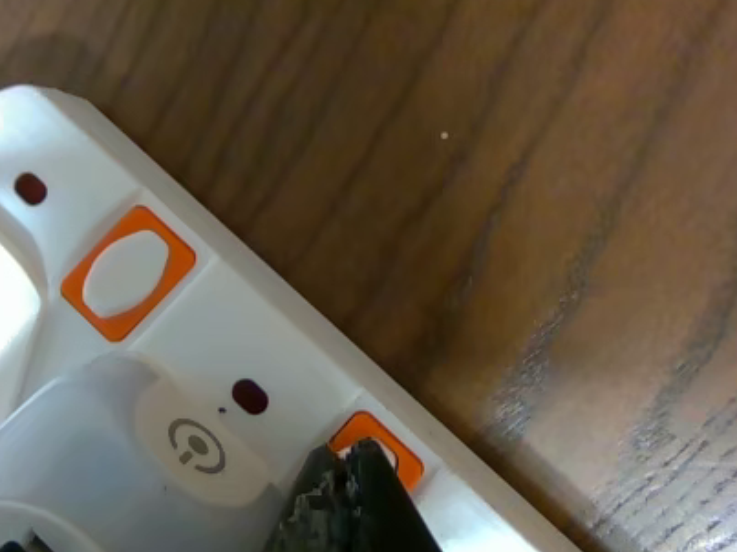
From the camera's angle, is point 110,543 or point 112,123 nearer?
point 110,543

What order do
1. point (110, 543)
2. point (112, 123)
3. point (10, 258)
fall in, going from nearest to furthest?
point (110, 543) < point (10, 258) < point (112, 123)

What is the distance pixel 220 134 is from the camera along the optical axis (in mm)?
121

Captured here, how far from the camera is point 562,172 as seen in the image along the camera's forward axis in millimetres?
112

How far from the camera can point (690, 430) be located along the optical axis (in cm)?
11.4

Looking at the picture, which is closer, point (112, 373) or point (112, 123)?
point (112, 373)

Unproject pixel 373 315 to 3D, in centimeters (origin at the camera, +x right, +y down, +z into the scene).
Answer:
(0.1, 0.8, 12.1)

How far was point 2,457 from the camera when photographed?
7.4cm

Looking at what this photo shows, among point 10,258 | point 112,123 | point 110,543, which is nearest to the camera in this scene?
point 110,543

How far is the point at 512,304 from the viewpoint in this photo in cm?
11.6

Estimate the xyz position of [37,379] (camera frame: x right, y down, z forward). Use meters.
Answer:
(-0.061, 0.019, 0.105)

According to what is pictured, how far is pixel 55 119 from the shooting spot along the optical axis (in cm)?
10.5

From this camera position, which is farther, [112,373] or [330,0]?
[330,0]

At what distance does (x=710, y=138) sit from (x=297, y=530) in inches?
3.72

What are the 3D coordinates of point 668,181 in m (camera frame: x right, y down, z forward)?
(0.053, -0.017, 0.109)

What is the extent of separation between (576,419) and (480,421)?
1.8 cm

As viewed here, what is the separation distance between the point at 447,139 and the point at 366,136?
0.61 inches

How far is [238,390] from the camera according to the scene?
10.1 centimetres

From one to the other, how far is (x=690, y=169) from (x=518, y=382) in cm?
4.9

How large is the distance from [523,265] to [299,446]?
2.11 inches

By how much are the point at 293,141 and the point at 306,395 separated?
0.166 ft

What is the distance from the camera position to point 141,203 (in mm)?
106

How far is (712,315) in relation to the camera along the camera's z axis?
0.11m
